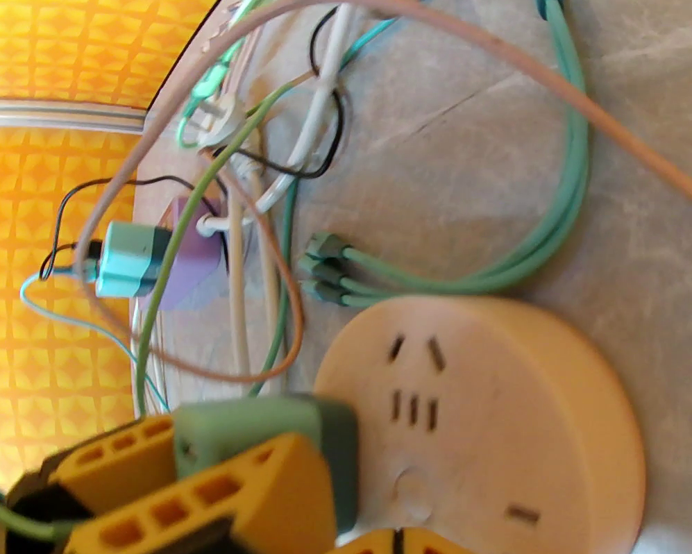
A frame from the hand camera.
true distance point column 573, row 241 to point column 437, row 178 = 5.2 cm
true distance point column 248, row 534 to point column 391, row 114 = 14.2 cm
true distance point column 368, row 498 to point column 239, row 278 = 12.5 cm
farther from viewpoint point column 248, row 534 vs point column 509, row 84 = point column 509, row 84
camera-to-point column 437, row 178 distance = 14.2 cm
farther target (point column 391, row 114, point column 368, row 498) = point column 391, row 114
point column 239, row 278 distance to camera = 21.3 cm
